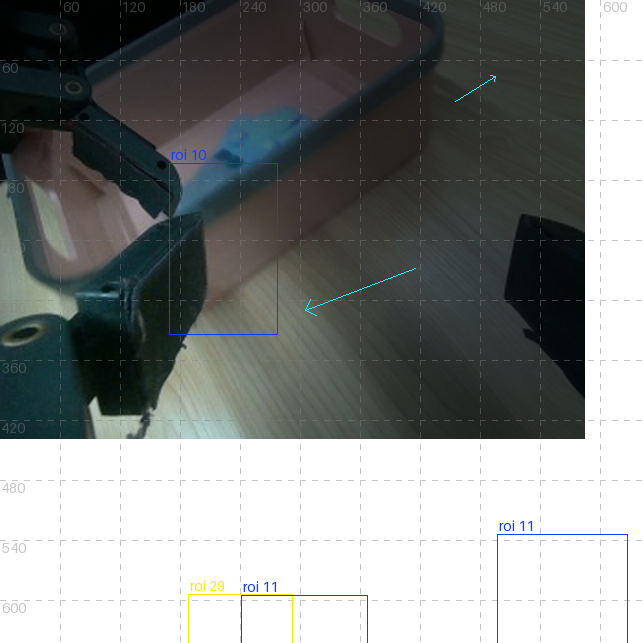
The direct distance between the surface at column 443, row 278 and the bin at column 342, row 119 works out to 0.11 m.
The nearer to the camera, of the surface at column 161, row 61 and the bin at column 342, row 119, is the bin at column 342, row 119.
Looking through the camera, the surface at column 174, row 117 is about 0.36 m away.
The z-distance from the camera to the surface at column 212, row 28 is 0.33 m.
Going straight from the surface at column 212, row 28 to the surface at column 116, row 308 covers 0.32 m.
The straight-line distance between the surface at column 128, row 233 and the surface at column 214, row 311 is 0.11 m.
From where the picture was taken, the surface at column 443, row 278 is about 0.23 m away.
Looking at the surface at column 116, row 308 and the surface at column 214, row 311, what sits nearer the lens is the surface at column 116, row 308.
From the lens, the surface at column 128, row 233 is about 0.32 m away.
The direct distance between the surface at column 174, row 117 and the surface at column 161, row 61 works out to 0.05 m.
